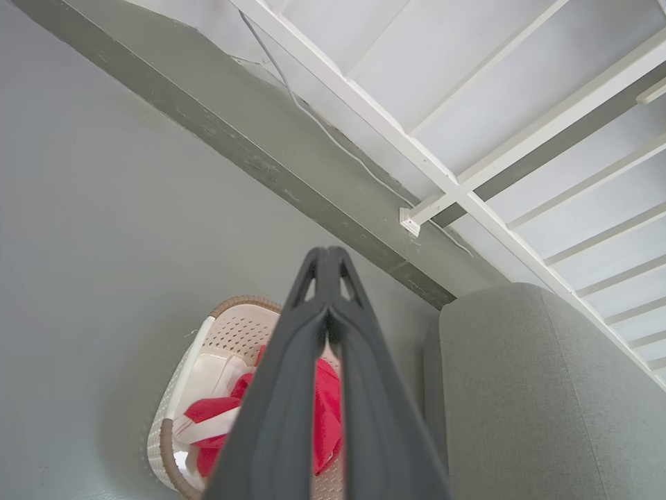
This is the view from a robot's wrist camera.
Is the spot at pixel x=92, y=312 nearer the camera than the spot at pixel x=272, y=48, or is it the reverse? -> The spot at pixel x=92, y=312
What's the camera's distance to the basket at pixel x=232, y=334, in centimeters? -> 50.0 cm
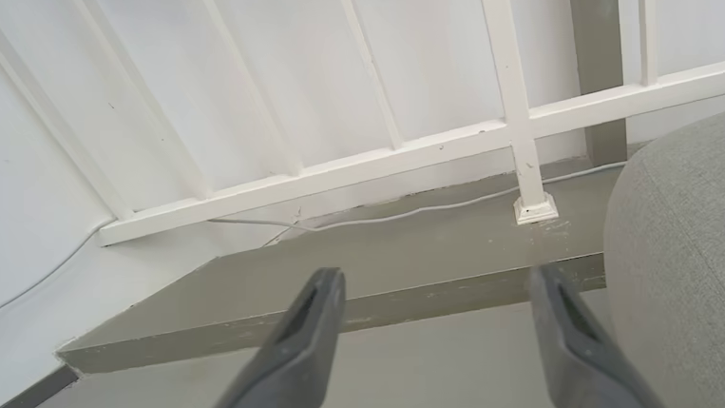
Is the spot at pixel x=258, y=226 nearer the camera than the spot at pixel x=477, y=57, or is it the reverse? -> The spot at pixel x=477, y=57
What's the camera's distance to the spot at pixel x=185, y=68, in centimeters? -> 106.7 cm
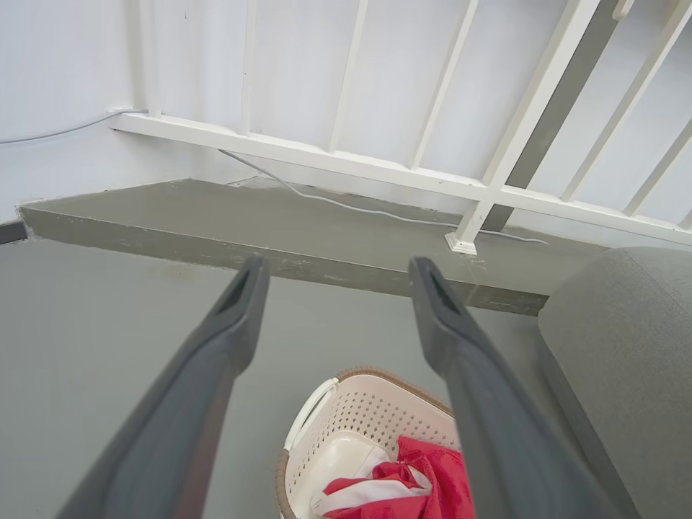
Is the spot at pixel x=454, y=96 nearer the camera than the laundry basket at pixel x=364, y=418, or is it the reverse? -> The laundry basket at pixel x=364, y=418
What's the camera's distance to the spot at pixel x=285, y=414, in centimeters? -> 57.5 cm
